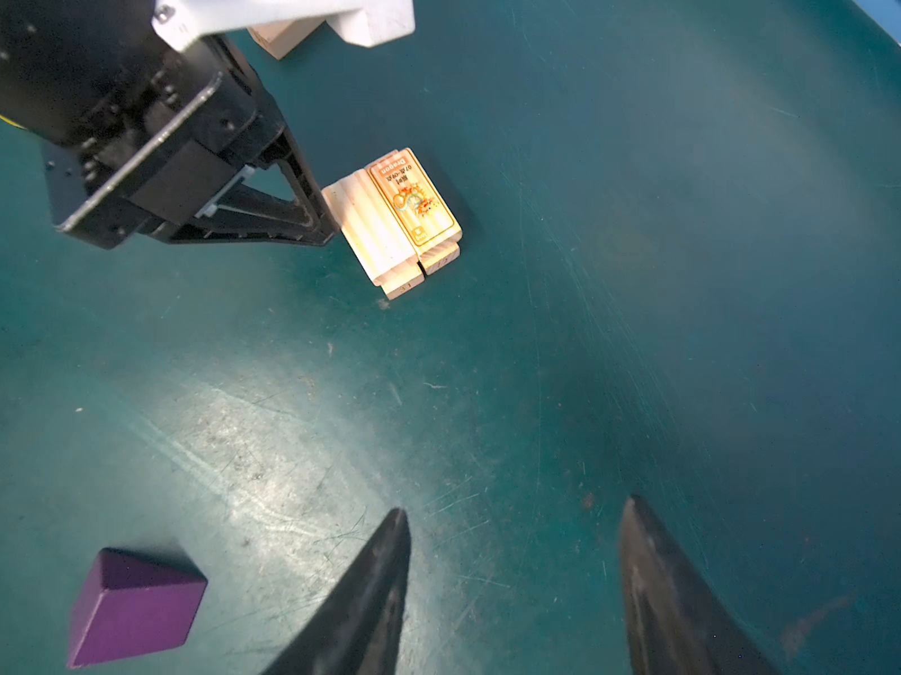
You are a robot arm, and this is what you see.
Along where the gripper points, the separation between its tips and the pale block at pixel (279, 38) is 25 centimeters.
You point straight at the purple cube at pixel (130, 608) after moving 17 centimeters left and 11 centimeters down.
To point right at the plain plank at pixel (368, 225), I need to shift 7 centimeters left and 3 centimeters up.
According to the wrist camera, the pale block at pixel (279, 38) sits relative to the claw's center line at 13 centimeters up.
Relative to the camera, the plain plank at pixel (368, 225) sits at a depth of 22 centimeters.
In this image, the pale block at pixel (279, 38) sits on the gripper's left.
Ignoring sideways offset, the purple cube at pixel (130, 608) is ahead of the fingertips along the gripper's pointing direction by 4 centimeters.
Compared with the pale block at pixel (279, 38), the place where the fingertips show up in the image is lower.
